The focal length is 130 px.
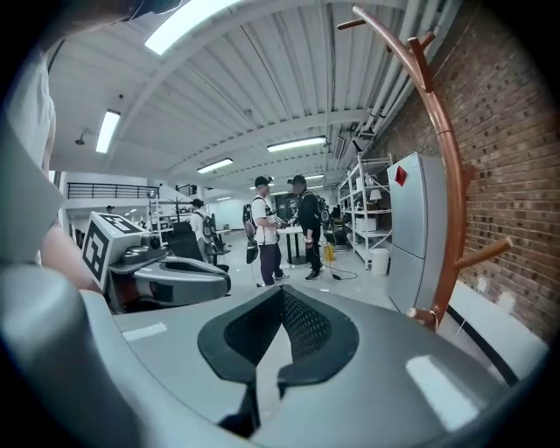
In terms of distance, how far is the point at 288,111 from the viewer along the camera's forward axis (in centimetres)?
191.7

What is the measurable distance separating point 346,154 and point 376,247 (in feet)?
8.437

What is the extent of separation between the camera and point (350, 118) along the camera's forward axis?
183.4 centimetres

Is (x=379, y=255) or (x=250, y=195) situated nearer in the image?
(x=379, y=255)

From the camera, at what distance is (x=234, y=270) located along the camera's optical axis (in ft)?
8.536

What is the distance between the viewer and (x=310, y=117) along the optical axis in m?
2.036

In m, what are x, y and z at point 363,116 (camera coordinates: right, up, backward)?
(1.444, 1.832, -1.755)

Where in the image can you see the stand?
[451, 202]

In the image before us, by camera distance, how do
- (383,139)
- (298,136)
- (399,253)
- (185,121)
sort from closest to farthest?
(399,253) → (185,121) → (383,139) → (298,136)

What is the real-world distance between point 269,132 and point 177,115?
168.8 centimetres

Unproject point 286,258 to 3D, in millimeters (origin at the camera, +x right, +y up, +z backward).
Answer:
(124, -931, -3183)

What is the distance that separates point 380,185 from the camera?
184.6 cm

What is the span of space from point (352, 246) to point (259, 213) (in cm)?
298.0

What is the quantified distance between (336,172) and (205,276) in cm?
517.7

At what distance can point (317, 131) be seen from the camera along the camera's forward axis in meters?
2.570

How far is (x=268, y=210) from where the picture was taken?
166.7 centimetres

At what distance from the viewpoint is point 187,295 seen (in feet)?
0.352

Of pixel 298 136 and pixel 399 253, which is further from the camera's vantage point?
pixel 298 136
